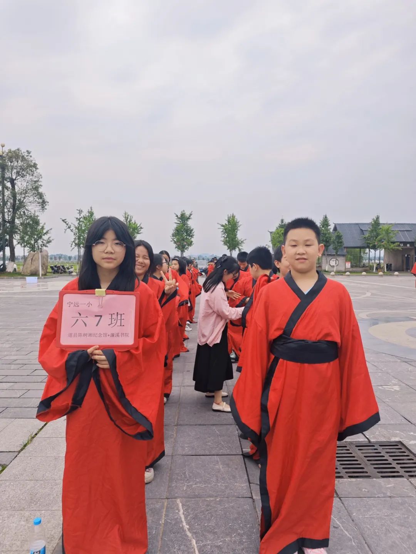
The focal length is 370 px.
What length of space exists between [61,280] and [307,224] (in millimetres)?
30126

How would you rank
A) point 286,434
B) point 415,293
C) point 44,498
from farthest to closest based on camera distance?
1. point 415,293
2. point 44,498
3. point 286,434

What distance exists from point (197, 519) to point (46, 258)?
123 ft

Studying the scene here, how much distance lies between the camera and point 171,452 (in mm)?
3242

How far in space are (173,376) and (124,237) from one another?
3.83 meters

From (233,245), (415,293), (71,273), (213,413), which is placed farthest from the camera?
(233,245)

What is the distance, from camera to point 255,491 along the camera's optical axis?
2.69 metres

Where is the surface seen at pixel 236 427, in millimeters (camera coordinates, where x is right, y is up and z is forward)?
(285, -1516, 3734)

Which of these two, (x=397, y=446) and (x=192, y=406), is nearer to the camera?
(x=397, y=446)

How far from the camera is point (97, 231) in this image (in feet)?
6.89

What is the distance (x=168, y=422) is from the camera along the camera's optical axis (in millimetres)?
3887

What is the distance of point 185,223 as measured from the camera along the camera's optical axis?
151ft

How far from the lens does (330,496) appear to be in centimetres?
211

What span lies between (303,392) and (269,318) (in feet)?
1.47

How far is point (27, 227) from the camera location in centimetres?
3622

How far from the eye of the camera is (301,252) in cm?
219

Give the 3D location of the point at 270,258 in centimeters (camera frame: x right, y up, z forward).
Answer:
(69, 20, 408)

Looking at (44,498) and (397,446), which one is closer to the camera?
(44,498)

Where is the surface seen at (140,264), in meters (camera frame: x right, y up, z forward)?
(-0.63, 0.12, 3.44)

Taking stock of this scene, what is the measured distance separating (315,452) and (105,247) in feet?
5.40

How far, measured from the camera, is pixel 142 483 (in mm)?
2145

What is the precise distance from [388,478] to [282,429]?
4.72 feet
